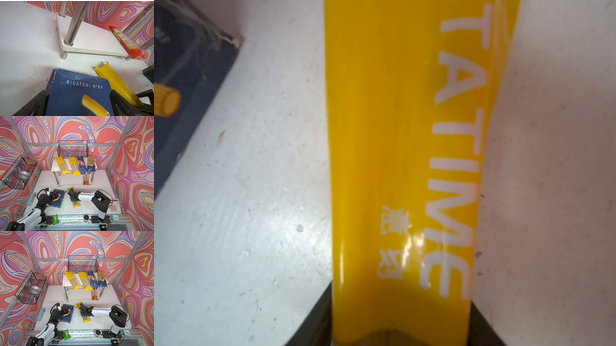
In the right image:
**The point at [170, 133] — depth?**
9.5cm

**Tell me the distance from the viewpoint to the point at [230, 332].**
10.9cm

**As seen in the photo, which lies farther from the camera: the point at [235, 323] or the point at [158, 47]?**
the point at [235, 323]

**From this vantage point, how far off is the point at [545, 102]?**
9.3cm

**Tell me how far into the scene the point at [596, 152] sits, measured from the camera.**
9.2cm

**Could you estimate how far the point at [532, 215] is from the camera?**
9.5cm

